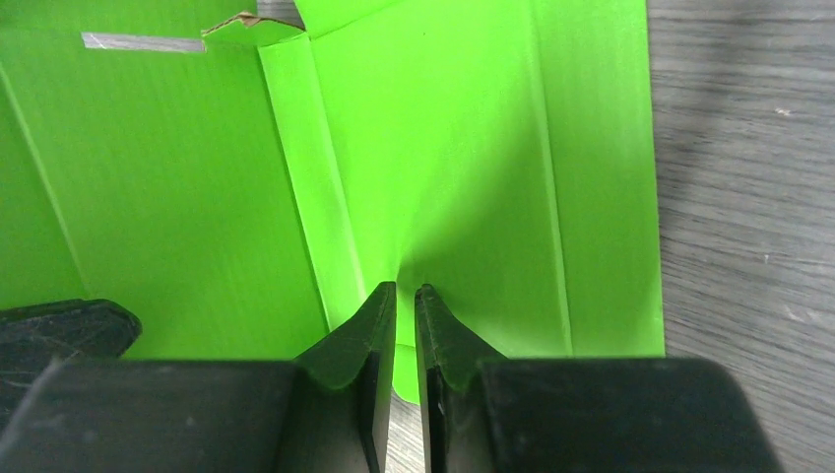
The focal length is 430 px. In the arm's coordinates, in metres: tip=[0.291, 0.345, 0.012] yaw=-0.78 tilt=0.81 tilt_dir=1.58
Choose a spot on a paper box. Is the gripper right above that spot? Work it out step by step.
Paper box: pixel (443, 148)
Going straight down, the gripper lands at: (408, 290)
Gap right in the picture ~ 0.014 m
Gap up in the picture ~ 0.051 m
Picture right, in the arm's axes = (cos(yaw), sin(yaw)) = (cos(-0.78), sin(-0.78)) = (0.711, -0.703)
Picture up, in the arm's axes = (-sin(yaw), cos(yaw)) = (0.703, 0.711)
Move = gap right * picture right + gap up * picture up = 0.014 * (0.711, -0.703) + 0.051 * (0.703, 0.711) = (0.046, 0.026) m
Target = tip + move = (0.291, 0.345) + (0.046, 0.026) = (0.337, 0.371) m
Distance to move = sqrt(0.046**2 + 0.026**2) = 0.053 m
Lined up (within 0.02 m)? 0.053 >= 0.02, so no
